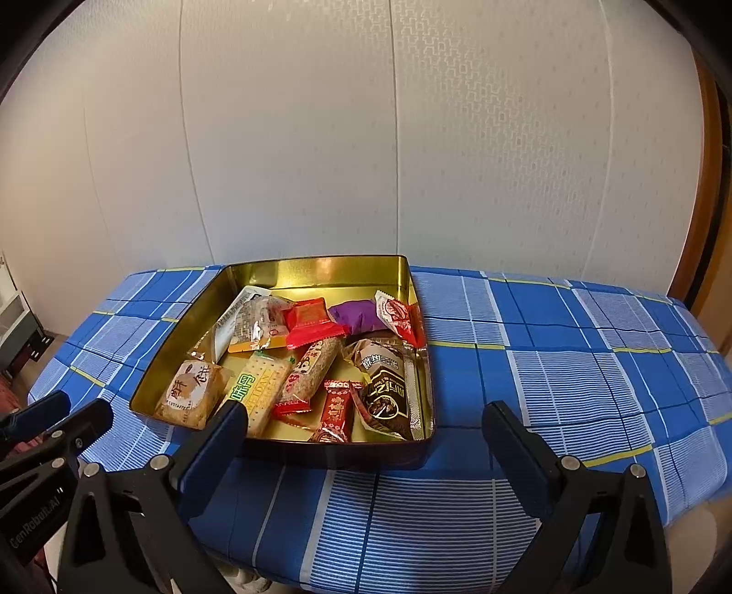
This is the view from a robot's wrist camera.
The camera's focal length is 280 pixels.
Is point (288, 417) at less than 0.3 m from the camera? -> Yes
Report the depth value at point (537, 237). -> Point (537, 237) has a depth from the camera of 0.420 m.
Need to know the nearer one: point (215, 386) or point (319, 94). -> Between point (215, 386) and point (319, 94), the one that comes first in depth is point (215, 386).
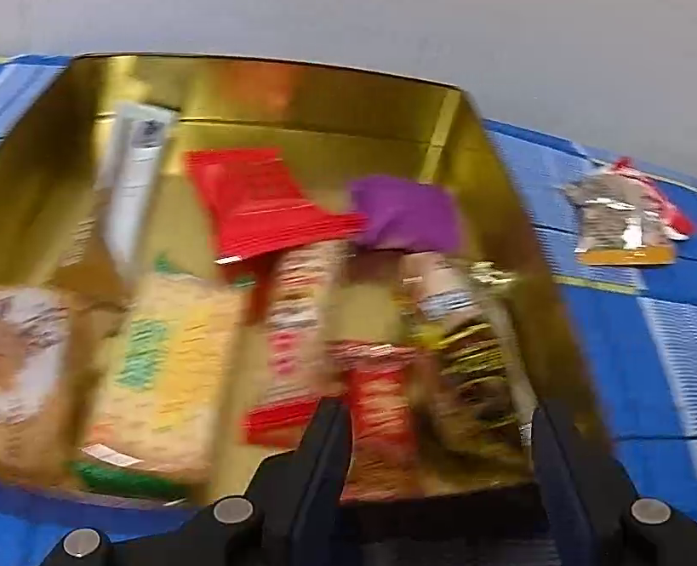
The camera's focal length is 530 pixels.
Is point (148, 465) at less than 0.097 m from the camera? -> No
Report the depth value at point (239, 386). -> Point (239, 386) has a depth from the camera of 0.200 m.
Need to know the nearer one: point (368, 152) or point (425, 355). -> Between point (368, 152) and point (425, 355), the one that comes first in depth is point (425, 355).
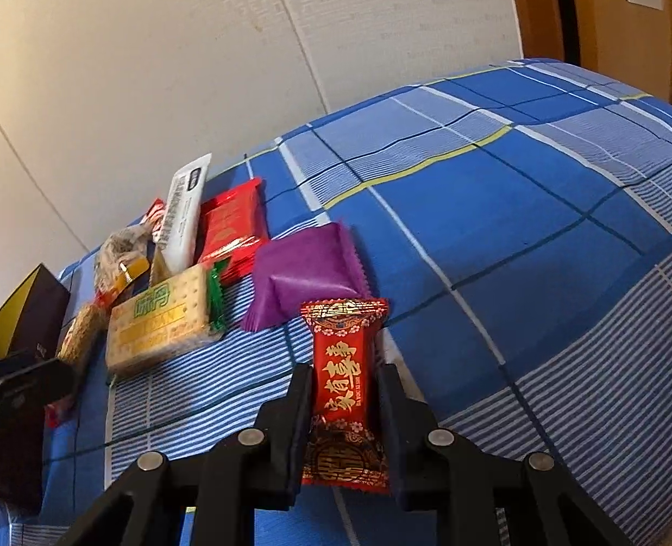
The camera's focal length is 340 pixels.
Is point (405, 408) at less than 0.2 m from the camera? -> Yes
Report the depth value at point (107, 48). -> Point (107, 48) has a depth from the camera of 0.250 m.
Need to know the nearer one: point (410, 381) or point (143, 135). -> Between point (410, 381) and point (143, 135), the one that comes first in depth is point (410, 381).
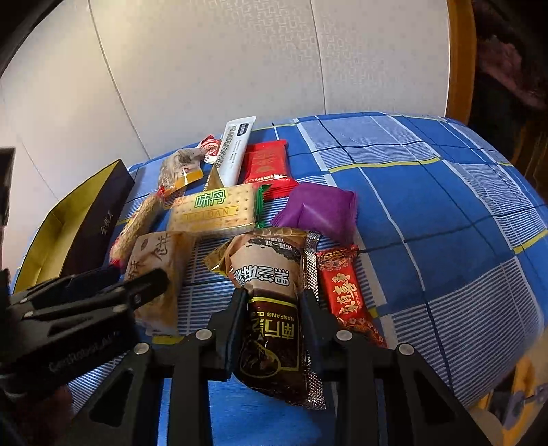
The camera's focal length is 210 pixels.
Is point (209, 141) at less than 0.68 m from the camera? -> Yes
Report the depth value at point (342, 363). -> Point (342, 363) has a depth from the camera of 0.062 m.
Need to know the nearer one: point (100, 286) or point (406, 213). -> Between point (100, 286) and point (406, 213), the one that comes first in depth is point (100, 286).
